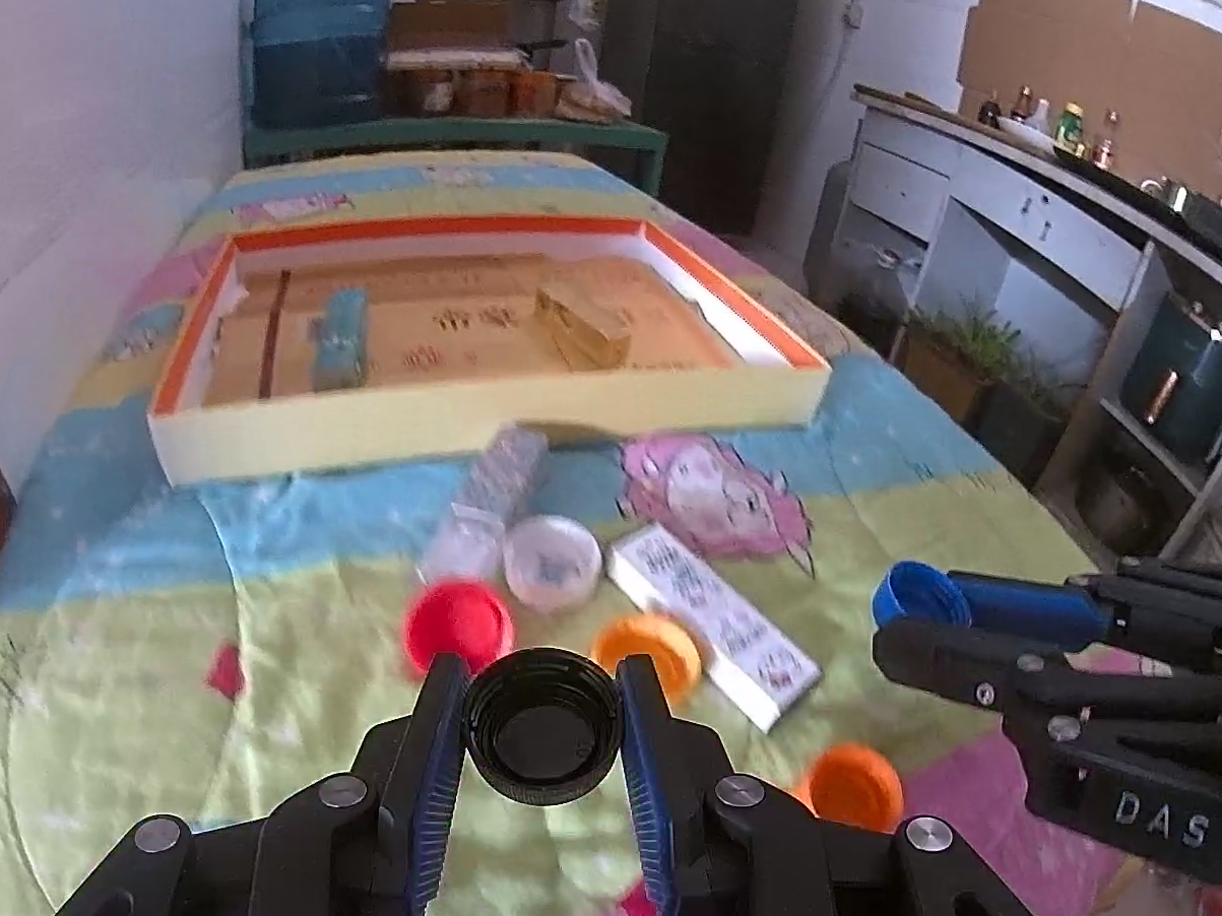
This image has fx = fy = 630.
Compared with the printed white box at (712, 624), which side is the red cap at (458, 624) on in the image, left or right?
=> Left
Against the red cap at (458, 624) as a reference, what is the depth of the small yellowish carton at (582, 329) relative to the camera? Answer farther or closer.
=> Farther
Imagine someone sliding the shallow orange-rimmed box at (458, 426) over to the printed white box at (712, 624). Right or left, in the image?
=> Right
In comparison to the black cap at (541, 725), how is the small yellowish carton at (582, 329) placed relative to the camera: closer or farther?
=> Farther
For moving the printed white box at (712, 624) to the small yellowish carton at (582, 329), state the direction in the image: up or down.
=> Up
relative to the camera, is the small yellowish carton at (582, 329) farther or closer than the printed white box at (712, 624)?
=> Farther
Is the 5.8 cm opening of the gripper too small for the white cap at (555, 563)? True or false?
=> False
